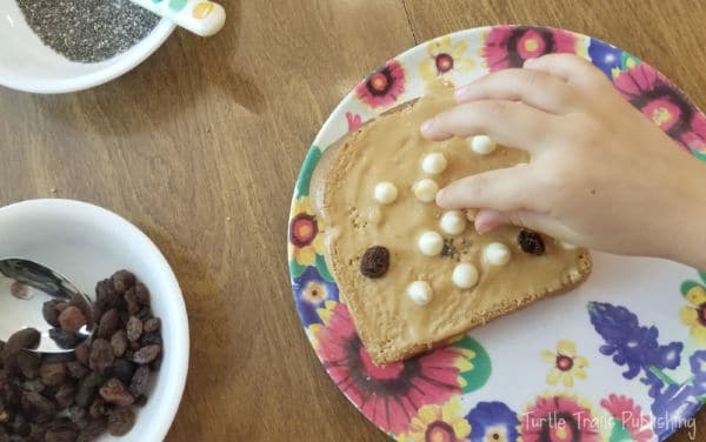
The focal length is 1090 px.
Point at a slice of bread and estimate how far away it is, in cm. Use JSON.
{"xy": [405, 227], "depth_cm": 52.5}
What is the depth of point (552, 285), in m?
0.52
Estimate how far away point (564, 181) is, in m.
0.47
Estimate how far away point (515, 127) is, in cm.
47.3
